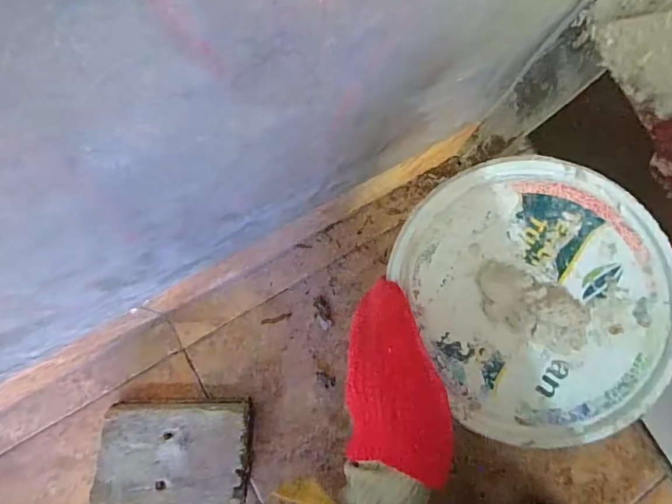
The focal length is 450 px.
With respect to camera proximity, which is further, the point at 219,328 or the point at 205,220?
the point at 219,328

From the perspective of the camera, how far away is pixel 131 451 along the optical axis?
0.437 metres

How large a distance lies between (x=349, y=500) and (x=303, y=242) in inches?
12.05

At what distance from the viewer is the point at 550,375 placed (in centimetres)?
27.9

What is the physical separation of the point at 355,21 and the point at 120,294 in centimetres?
26.0

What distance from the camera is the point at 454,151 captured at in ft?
1.786

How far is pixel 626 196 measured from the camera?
0.914ft

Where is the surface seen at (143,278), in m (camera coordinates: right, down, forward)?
(-0.139, 0.018, 0.331)

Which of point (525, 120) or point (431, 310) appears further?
point (525, 120)

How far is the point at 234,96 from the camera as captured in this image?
179mm

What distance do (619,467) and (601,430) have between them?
0.332 metres

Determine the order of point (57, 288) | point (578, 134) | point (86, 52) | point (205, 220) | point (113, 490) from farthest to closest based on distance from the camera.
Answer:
point (578, 134) → point (113, 490) → point (205, 220) → point (57, 288) → point (86, 52)

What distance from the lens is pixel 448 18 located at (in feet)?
0.687

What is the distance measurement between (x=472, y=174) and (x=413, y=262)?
70 millimetres

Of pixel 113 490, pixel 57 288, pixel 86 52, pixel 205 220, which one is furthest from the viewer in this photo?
pixel 113 490

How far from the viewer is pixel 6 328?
10.73 inches

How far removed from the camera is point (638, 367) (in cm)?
27.1

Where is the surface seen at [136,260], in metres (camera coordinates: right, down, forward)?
(-0.126, 0.004, 0.288)

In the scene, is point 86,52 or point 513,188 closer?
point 86,52

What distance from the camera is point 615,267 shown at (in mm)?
276

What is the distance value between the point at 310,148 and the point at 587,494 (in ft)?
1.669

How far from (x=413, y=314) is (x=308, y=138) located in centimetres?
12.8

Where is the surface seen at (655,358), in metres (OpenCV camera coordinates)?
(0.188, 0.061, 0.270)
